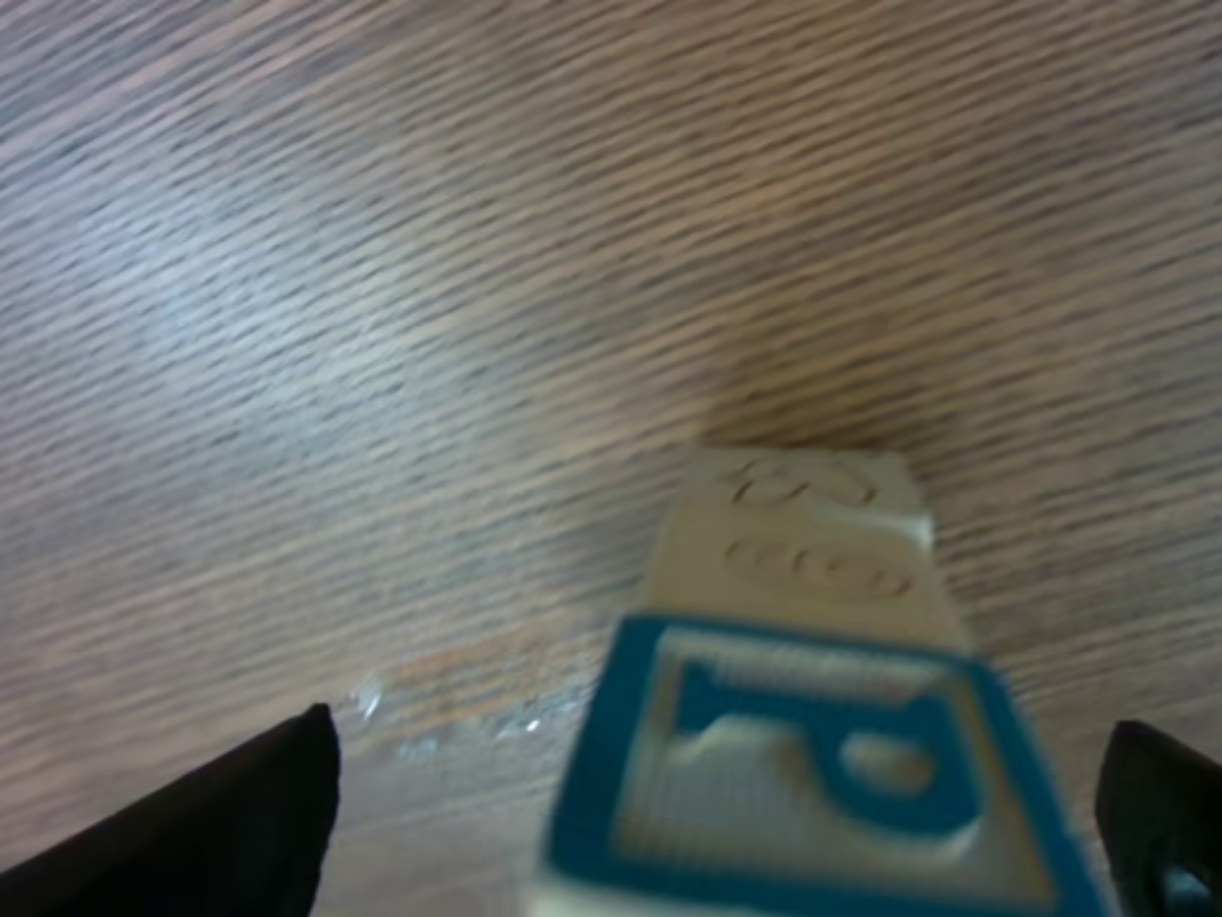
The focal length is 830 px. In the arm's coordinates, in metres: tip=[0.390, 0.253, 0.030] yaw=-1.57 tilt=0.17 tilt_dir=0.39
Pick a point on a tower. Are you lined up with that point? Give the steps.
Tower: at (793, 676)
Spot straight below the gripper: (734, 608)
Offset right in the picture ≈ 0.008 m
Offset up in the picture ≈ 0.027 m (as if seen from straight overhead; perspective puts the point's pixel below the landing spot)
Picture right, in the arm's axes = (cos(yaw), sin(yaw)) = (cos(-1.57), sin(-1.57)) = (0.001, -1.000)
Picture up, in the arm's axes = (-sin(yaw), cos(yaw)) = (1.000, 0.001)
Move = offset right × picture right + offset up × picture up = 0.008 × (0.001, -1.000) + 0.027 × (1.000, 0.001) = (0.027, -0.008) m
Goal = tip + move = (0.390, 0.253) + (0.027, -0.008) = (0.417, 0.245) m
Distance to move = √(0.027² + (-0.008)²) = 0.028 m
Lined up (within 0.02 m)? 0.028 ≥ 0.02, so no
